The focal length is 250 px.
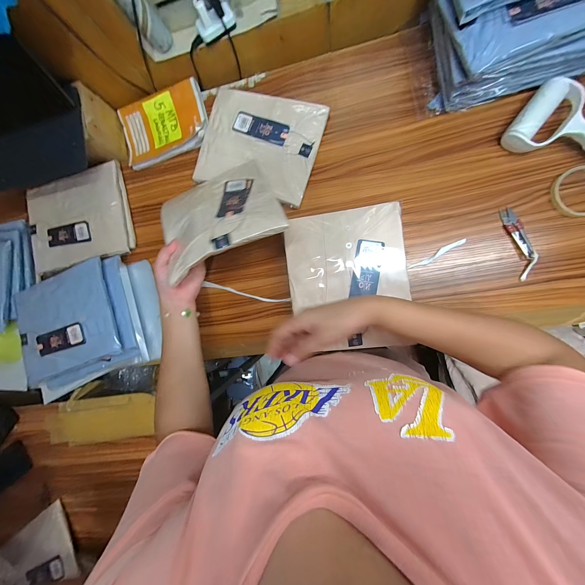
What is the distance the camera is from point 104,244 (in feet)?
1.90

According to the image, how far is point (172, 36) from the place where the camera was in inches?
19.67

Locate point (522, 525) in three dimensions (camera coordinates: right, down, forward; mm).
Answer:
(131, 133, 141)

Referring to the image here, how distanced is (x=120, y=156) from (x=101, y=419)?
0.63 metres

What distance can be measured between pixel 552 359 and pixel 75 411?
90.3 centimetres

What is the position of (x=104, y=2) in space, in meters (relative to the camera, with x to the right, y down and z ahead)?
(-0.312, -0.481, 0.409)

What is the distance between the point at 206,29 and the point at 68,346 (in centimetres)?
68.5

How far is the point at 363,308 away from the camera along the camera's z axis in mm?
294

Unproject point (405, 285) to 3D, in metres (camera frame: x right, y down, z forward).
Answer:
(0.192, -0.013, 0.418)

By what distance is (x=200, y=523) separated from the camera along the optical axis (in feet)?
0.53

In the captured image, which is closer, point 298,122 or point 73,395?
point 298,122

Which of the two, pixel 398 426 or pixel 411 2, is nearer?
pixel 398 426

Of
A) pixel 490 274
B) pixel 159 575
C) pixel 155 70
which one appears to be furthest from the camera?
pixel 155 70

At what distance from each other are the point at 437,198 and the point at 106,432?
0.90 m

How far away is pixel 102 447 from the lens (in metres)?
0.63

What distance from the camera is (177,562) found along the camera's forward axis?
0.15m

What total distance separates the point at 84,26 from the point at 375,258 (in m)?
0.65

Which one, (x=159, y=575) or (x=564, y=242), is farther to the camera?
(x=564, y=242)

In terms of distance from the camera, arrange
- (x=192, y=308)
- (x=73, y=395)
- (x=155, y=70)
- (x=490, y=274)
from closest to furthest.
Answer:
(x=192, y=308) → (x=490, y=274) → (x=155, y=70) → (x=73, y=395)

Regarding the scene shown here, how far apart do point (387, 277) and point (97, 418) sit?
28.60 inches

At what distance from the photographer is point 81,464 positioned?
0.63 meters

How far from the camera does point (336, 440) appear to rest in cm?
19.3

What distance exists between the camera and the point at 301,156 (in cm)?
50.9
